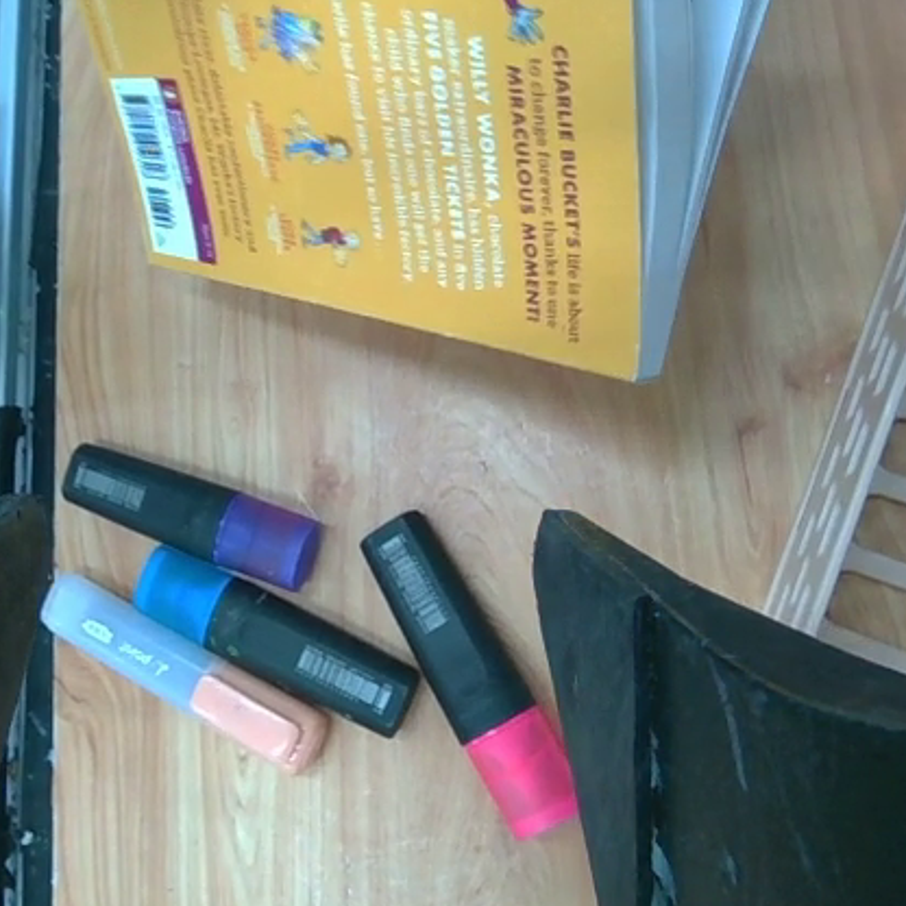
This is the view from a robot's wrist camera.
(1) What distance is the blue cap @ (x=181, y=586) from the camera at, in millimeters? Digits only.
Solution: 332
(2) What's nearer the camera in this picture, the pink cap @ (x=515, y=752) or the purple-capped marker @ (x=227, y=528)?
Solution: pink cap
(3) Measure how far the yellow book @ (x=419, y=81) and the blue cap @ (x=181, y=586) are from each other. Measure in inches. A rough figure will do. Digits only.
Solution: 8
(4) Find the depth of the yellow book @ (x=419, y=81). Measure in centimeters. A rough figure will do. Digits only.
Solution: 22
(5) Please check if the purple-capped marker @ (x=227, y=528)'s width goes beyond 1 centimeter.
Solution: yes
